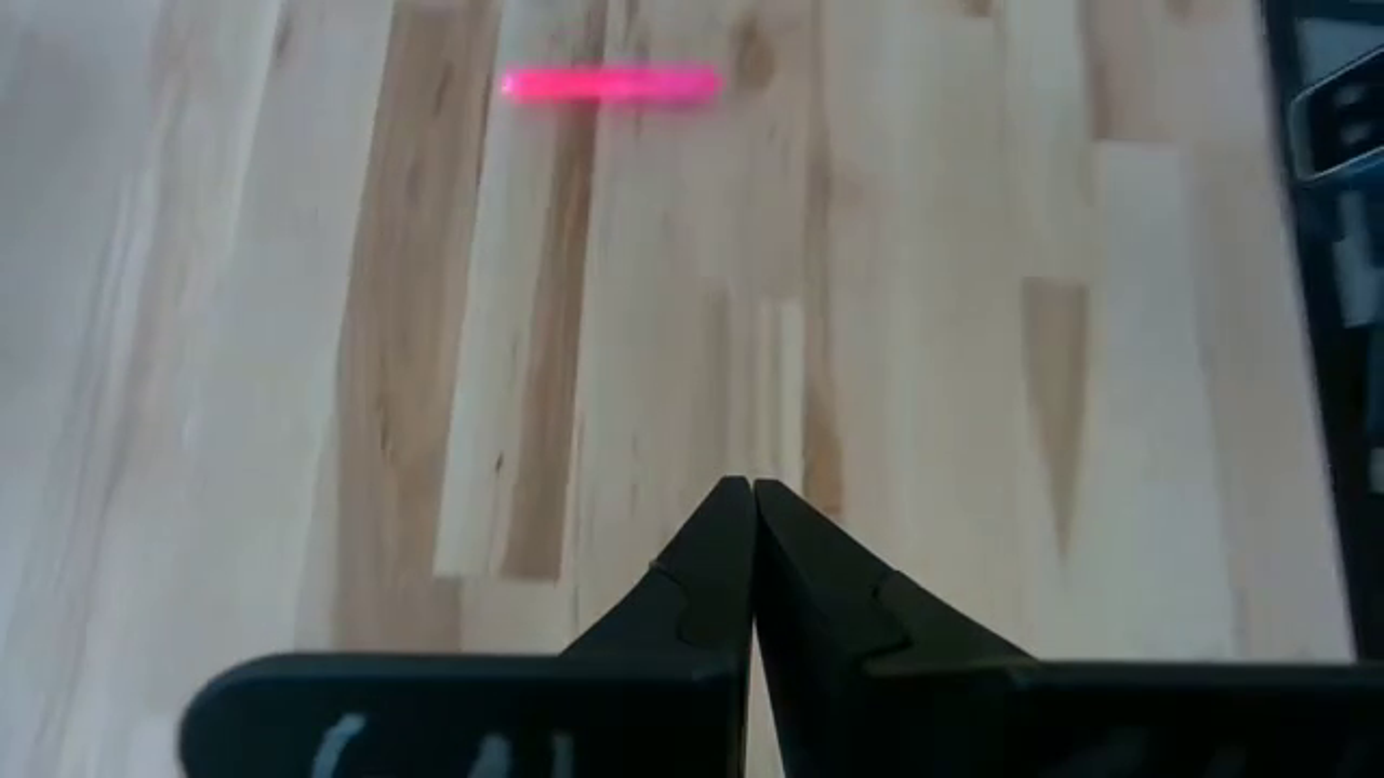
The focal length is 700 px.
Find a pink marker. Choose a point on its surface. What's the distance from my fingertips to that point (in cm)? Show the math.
Where the fingertips would meet: pixel (762, 518), depth ≈ 11.0 cm
Pink marker: pixel (684, 85), depth ≈ 29.4 cm
Forward = object depth - fingertip depth = 29.4 - 11.0 = 18.4 cm
Right of the fingertips ≈ -1.6 cm
Down from the fingertips ≈ -15.0 cm
Straight-line distance = √(forward² + right² + down²) = √(18.4² + (-1.6)² + (-15.0)²) = 23.8 cm
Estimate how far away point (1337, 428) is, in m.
0.297
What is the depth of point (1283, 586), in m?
0.280
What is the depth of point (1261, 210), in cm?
31.7
